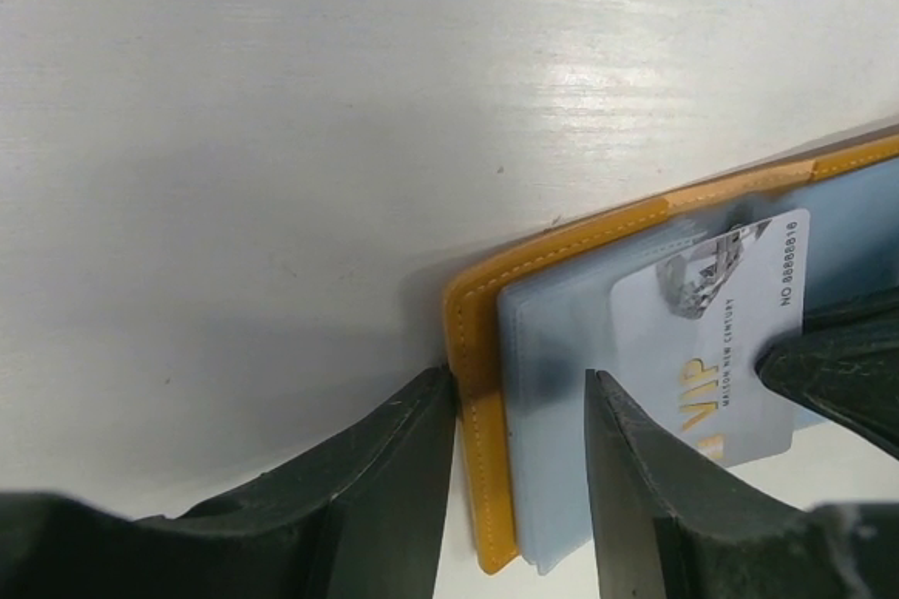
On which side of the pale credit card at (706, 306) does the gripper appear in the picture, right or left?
Left.
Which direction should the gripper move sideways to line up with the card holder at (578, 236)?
Right.
